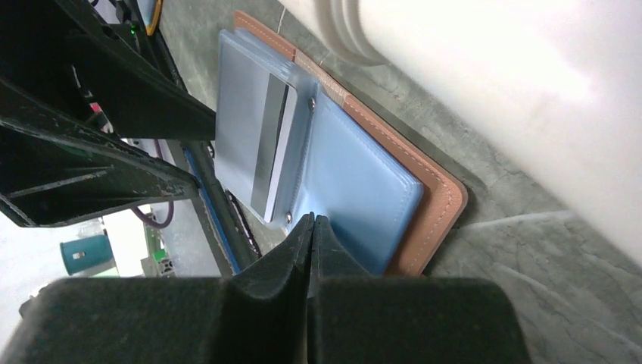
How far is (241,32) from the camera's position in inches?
6.63

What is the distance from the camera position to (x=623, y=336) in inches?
2.93

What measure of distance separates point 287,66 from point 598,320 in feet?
0.442

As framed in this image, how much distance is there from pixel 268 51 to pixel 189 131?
0.249 feet

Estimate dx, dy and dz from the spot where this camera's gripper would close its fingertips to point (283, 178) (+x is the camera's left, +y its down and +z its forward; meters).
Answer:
(0.016, -0.020, 0.016)

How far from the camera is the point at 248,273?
0.082 metres

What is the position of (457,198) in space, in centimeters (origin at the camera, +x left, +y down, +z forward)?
(-3.8, 0.5, 9.4)

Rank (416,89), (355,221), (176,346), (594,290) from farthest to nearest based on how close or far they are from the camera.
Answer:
(355,221) → (416,89) → (594,290) → (176,346)

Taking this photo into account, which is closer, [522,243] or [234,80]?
[522,243]

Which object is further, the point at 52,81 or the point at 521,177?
the point at 52,81

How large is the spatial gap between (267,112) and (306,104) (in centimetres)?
2.3

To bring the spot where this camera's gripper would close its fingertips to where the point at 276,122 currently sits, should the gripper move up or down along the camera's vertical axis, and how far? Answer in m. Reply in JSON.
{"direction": "up", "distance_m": 0.045}

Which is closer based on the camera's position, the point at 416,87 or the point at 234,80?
the point at 416,87

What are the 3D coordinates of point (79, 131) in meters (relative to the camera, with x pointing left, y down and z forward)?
(0.110, -0.022, 0.144)

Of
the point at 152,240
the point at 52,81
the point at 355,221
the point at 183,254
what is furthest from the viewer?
the point at 152,240

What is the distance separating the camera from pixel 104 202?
0.566 ft

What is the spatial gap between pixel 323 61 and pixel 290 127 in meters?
0.031

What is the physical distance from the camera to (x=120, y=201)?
17.2cm

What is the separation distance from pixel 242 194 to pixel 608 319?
0.171 m

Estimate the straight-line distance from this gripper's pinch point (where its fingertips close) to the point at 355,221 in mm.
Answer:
27

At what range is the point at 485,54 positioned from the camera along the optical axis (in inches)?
1.21

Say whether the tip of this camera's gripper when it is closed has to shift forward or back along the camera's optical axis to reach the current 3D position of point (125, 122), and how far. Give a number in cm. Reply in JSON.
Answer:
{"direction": "forward", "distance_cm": 4.2}

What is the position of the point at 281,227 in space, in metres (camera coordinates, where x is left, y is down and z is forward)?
(0.028, 0.029, 0.201)

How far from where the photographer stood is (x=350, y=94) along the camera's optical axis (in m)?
0.125

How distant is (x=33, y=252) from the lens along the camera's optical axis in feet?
7.597

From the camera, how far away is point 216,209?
0.320 metres
